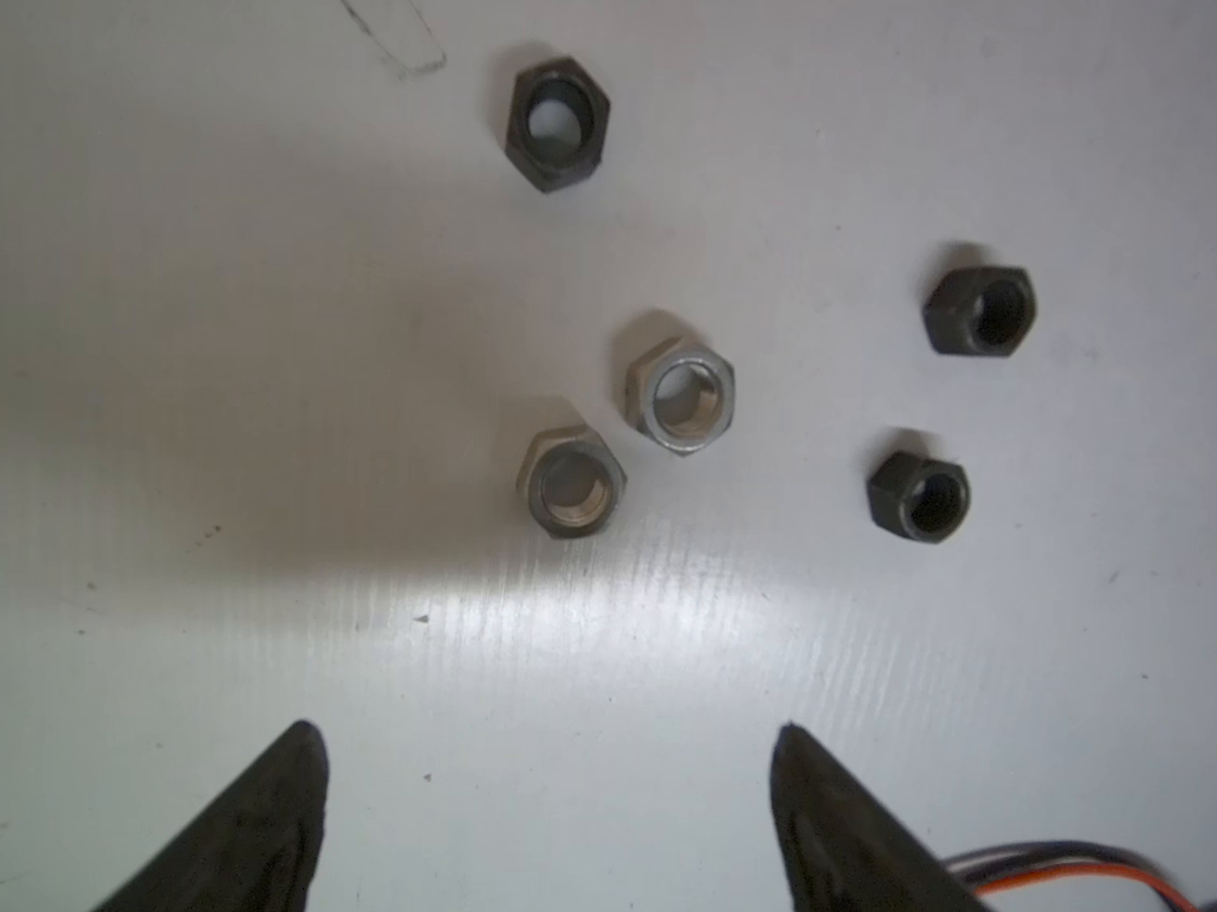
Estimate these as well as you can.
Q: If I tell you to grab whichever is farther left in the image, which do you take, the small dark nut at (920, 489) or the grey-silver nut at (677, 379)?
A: The grey-silver nut.
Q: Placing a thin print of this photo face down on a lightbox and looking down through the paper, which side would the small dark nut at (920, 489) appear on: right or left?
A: Left.
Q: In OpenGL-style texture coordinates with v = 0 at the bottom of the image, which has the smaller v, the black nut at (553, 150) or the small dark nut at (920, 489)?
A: The small dark nut.
